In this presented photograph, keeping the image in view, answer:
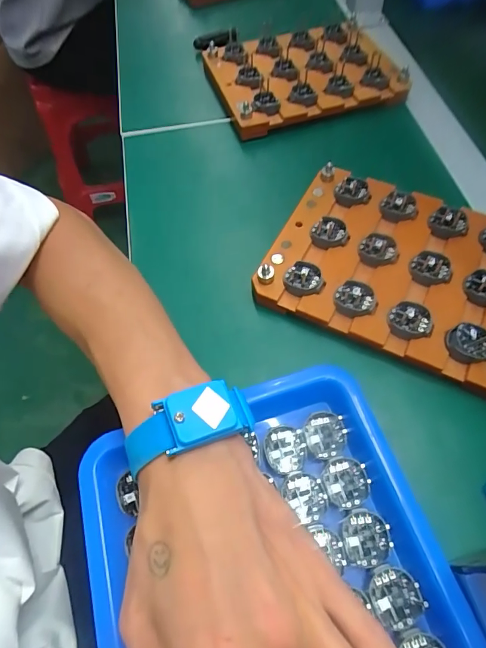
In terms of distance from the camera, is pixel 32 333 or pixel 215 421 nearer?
pixel 215 421

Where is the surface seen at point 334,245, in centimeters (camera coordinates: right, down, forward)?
(7.1, -6.1, 32.8)

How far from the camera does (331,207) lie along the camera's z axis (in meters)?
0.35

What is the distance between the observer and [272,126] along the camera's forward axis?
420 mm

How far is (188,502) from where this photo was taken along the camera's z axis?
0.18m

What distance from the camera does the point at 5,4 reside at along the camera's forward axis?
98.9 centimetres

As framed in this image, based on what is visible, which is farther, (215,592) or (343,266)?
(343,266)

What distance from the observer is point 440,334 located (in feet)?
0.94

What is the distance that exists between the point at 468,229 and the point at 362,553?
0.818 ft

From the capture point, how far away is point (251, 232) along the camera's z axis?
444 millimetres

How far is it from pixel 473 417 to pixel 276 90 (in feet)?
1.17

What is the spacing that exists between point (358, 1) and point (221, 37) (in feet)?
0.62

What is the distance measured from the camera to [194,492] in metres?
0.18

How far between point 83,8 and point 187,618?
1.03 meters

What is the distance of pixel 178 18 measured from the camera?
2.066 feet

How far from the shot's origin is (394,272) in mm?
317

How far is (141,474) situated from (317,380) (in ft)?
0.39

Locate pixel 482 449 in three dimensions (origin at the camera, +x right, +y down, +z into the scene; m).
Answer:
(0.152, 0.080, 0.268)

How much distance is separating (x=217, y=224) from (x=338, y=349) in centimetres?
20.7

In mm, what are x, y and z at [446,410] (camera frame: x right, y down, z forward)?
(134, 57, 277)

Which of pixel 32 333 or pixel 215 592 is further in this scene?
pixel 32 333

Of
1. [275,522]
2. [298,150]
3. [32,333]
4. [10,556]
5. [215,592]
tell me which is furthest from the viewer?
[32,333]

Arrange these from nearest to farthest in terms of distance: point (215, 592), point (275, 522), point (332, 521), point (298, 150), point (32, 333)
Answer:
point (215, 592) < point (275, 522) < point (332, 521) < point (298, 150) < point (32, 333)
